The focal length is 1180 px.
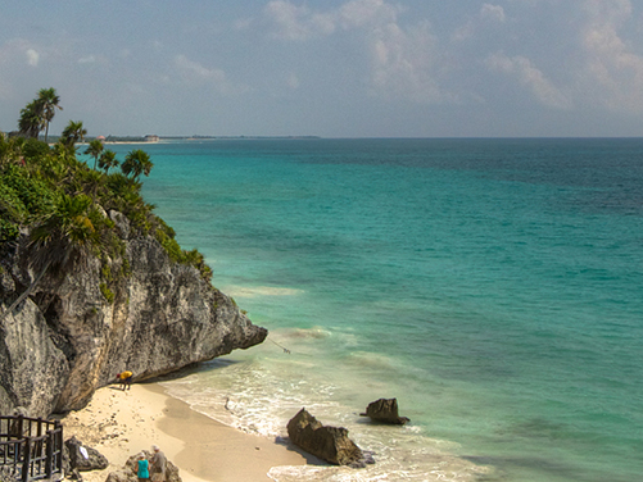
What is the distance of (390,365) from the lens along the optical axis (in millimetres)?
31038

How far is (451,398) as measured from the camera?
92.3 feet

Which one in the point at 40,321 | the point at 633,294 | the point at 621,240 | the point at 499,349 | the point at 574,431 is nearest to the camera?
the point at 40,321

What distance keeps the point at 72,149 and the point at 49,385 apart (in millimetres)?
16773

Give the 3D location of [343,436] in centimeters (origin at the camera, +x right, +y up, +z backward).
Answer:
(33, -360, -2199)

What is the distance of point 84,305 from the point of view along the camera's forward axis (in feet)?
75.5

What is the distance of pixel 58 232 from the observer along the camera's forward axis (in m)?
21.7

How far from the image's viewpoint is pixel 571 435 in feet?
84.5

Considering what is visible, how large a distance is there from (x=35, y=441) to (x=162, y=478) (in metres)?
3.15

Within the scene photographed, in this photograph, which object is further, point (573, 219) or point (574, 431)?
point (573, 219)

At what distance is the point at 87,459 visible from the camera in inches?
774

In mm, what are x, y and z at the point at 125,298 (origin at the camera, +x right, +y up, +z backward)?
(-4201, -1212, -24729)

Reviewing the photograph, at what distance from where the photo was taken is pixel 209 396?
86.3ft

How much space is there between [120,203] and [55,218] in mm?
5209

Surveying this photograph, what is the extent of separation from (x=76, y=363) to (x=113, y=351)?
7.16 feet

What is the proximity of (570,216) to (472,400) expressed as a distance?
53232mm

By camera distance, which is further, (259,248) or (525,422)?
(259,248)

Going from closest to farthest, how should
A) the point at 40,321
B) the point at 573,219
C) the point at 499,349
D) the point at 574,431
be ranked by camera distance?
1. the point at 40,321
2. the point at 574,431
3. the point at 499,349
4. the point at 573,219

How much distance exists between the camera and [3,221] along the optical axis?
22.6m

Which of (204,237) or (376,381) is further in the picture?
(204,237)

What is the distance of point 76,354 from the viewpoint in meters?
23.0

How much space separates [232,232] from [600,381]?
35.0m

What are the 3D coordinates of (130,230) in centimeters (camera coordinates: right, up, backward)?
(-431, 24, -2606)
